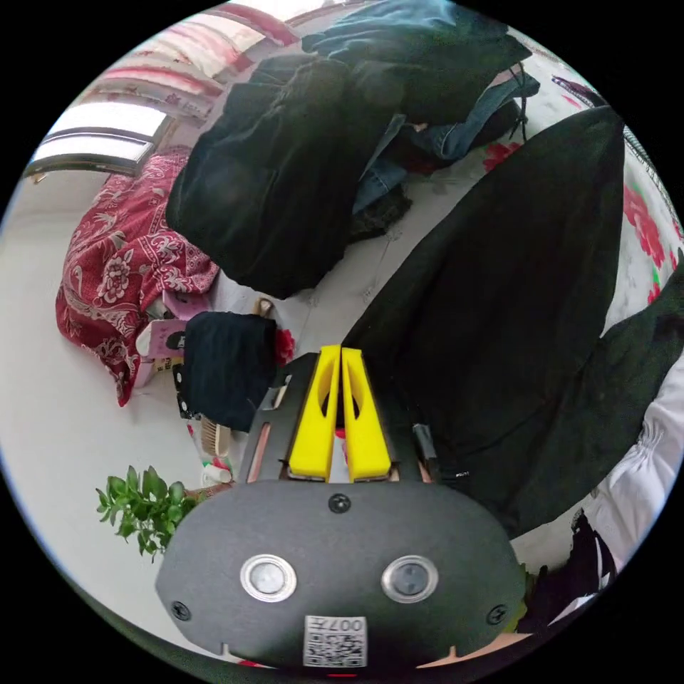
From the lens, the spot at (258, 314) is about 414 mm away.
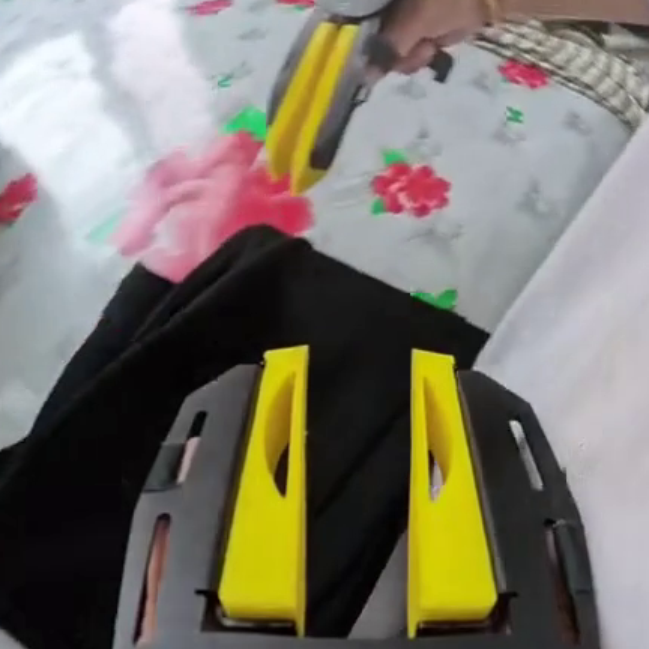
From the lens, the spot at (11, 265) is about 395 mm away.
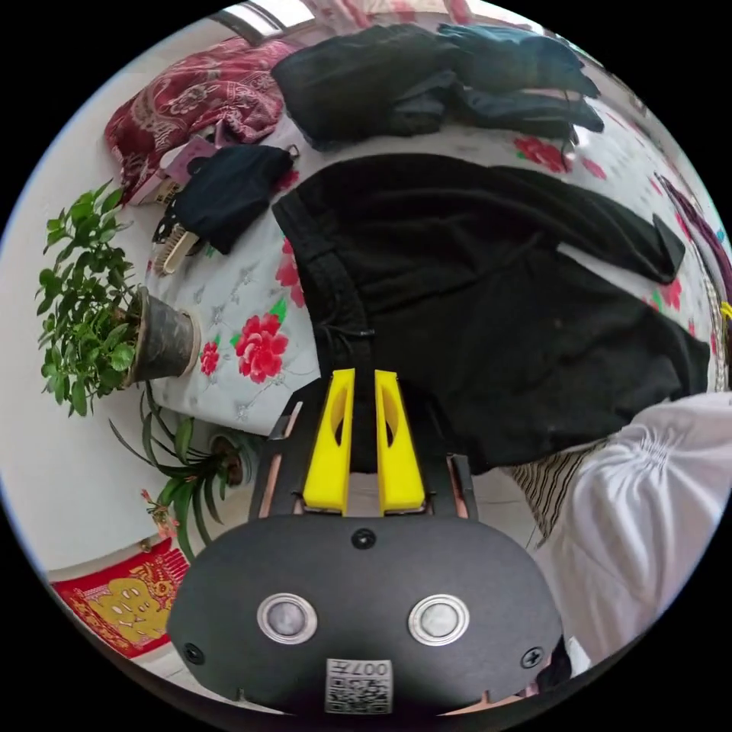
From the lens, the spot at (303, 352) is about 338 mm away.
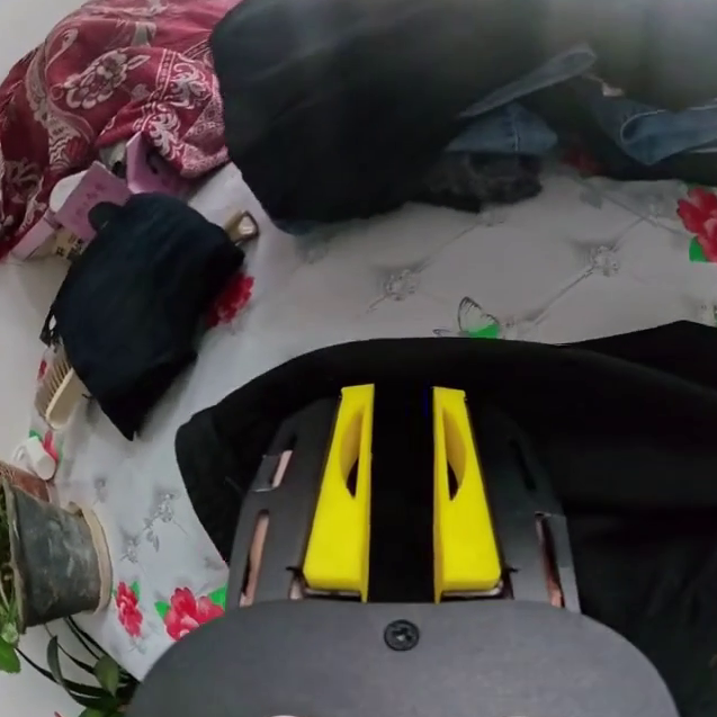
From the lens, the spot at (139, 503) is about 334 mm away.
